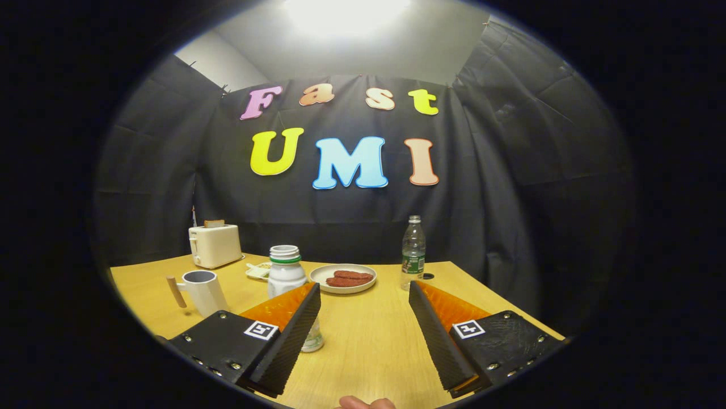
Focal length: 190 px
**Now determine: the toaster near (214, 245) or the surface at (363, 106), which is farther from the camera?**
The surface at (363, 106)

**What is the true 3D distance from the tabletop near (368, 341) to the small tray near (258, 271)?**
Approximately 39.9 centimetres

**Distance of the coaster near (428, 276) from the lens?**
Approximately 51.9 centimetres

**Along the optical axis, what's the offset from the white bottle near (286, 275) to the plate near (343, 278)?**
Approximately 26.8 centimetres

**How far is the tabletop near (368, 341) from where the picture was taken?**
Approximately 22.7 centimetres

